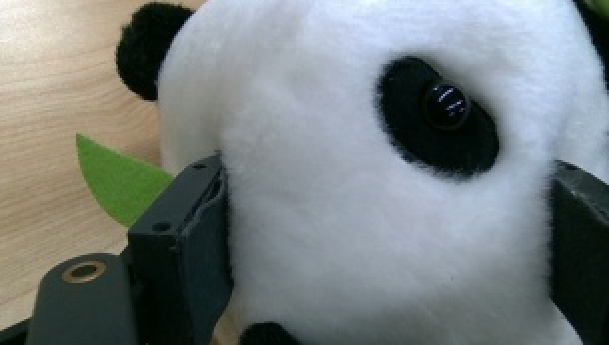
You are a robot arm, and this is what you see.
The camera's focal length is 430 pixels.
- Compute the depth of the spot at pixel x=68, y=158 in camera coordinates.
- 157 mm from the camera.
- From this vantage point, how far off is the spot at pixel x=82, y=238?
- That's 141 mm.
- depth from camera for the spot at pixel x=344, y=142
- Its depth is about 92 mm.
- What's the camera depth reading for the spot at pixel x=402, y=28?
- 93 mm or so.
